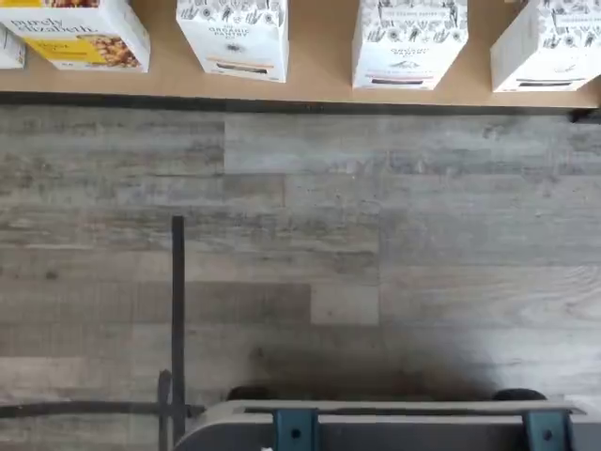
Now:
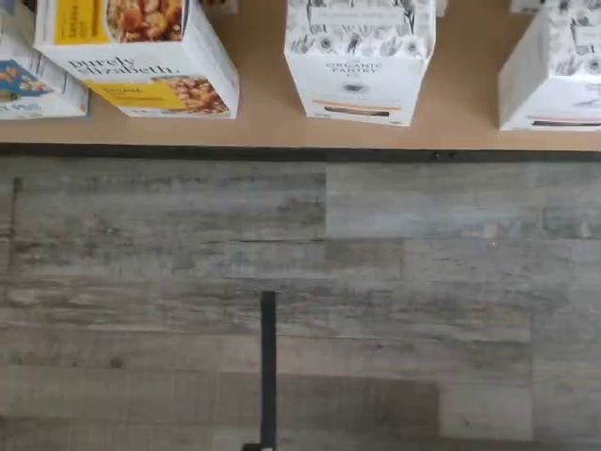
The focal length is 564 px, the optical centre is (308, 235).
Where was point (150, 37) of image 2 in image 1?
[74, 3]
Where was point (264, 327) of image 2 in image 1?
[174, 245]
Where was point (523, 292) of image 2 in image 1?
[374, 215]
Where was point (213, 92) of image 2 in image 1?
[126, 49]
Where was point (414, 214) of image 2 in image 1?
[294, 155]
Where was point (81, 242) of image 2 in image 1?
[19, 176]
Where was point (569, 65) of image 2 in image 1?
[376, 34]
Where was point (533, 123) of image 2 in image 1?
[372, 81]
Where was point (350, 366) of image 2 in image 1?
[243, 274]
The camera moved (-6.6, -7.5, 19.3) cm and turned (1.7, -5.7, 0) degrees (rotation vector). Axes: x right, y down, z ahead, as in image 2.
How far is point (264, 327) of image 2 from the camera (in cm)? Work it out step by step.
Match in image 1: (174, 245)
Lens distortion: small
Corrected for the turn = (174, 245) rotated by (-1.7, 5.7, 0) degrees = (232, 261)
Parallax in y = 261 − 327 = -66 px
Pixels from centre = 261 − 235 = 26 px
Depth = (focal length × move down − pixels from centre × move ahead) / parallax = (564 × (-7.5) − 26 × 19.3) / (-66) = (-4230 − 501.8) / (-66) = -4731.8 / (-66) = 71.7 cm
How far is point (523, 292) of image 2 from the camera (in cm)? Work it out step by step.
Match in image 1: (374, 215)
Lens distortion: small
Corrected for the turn = (374, 215) rotated by (-1.7, 5.7, 0) degrees = (432, 232)
Parallax in x = 432 − 523 = -91 px
Pixels from centre = 432 − 308 = 124 px
Depth = (focal length × move right − pixels from centre × move ahead) / parallax = (564 × (-6.6) − 124 × 19.3) / (-91) = (-3722.4 − 2393.2) / (-91) = -6115.6 / (-91) = 67.2 cm
